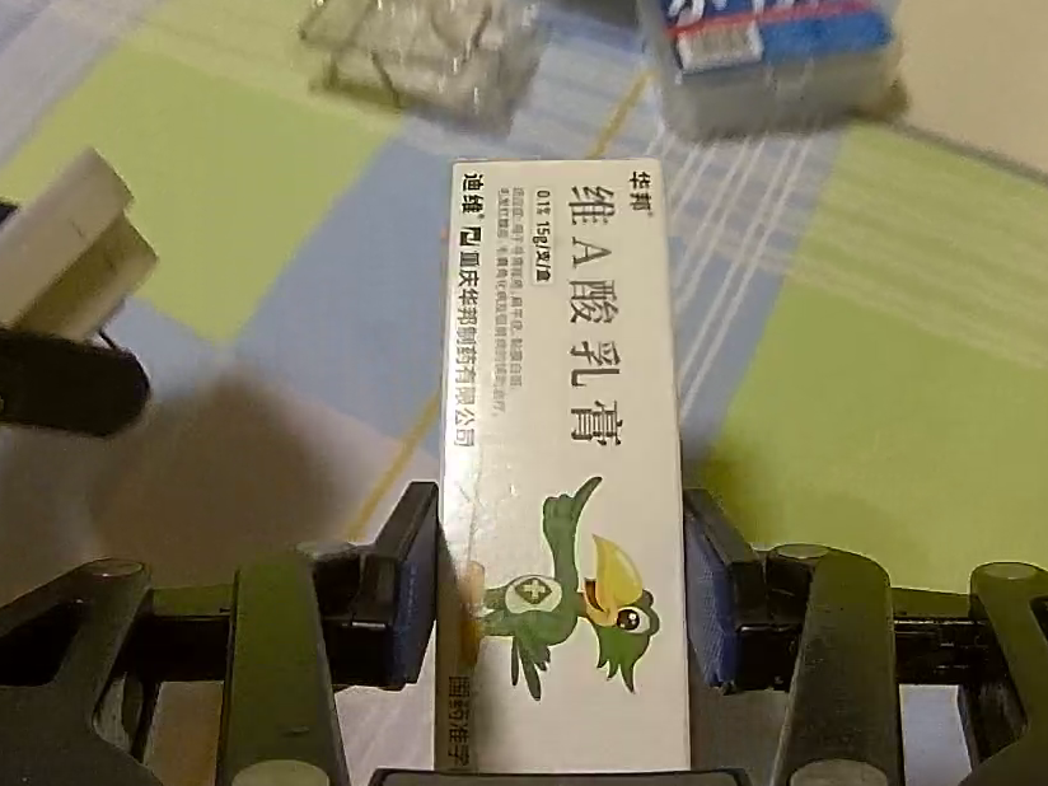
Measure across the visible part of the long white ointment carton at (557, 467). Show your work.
True span ~ 3.5 cm
Opposite edges: (439, 467), (681, 467)
Apparent span = 681 - 439 = 242 px
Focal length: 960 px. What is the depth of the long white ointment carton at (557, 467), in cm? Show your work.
Distance = focal length * true span / apparent span = 960 * 3.5 / 242 = 13.9 cm
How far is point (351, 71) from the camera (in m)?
0.349
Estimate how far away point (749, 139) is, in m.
0.317
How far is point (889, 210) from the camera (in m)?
0.297
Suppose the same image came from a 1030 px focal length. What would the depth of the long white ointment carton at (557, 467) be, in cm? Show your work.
Distance = focal length * true span / apparent span = 1030 * 3.5 / 242 = 14.9 cm
